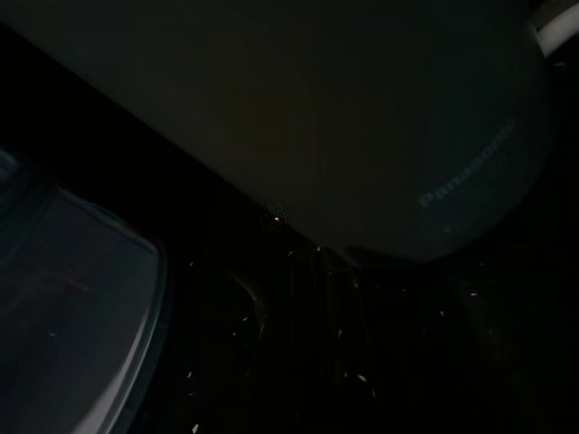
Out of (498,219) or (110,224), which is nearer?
(498,219)

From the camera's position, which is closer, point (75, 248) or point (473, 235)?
point (473, 235)

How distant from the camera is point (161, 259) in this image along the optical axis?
0.225 m

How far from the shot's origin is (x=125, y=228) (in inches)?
8.84

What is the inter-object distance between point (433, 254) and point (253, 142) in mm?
58

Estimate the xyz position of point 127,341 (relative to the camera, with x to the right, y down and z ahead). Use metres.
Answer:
(-0.088, 0.067, 0.197)

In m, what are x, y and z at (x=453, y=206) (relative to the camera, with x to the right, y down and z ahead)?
(0.041, -0.003, 0.088)

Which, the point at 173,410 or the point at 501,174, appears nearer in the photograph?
the point at 501,174

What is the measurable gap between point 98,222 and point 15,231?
4.5cm

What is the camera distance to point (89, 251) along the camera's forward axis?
0.206m

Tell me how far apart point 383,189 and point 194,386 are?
14.9cm

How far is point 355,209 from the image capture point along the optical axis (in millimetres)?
88

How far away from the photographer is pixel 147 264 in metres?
0.221

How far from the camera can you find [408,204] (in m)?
0.086

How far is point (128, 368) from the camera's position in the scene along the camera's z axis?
192 mm

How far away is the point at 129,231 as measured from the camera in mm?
226

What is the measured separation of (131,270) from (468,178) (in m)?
0.194

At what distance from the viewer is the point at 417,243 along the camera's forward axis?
9.6 cm

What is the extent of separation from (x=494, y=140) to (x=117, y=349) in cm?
20.1

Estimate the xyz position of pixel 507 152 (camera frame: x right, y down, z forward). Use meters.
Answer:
(0.052, -0.016, 0.084)

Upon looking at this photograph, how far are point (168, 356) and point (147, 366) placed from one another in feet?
0.038
